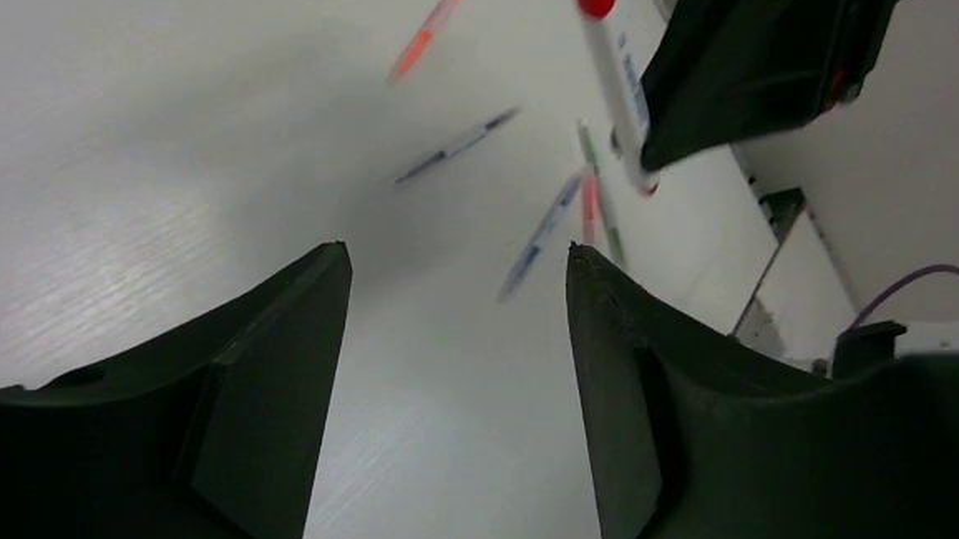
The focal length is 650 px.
* **end effector tip to the orange pen @ <447, 4> distance:** 15.6 inches.
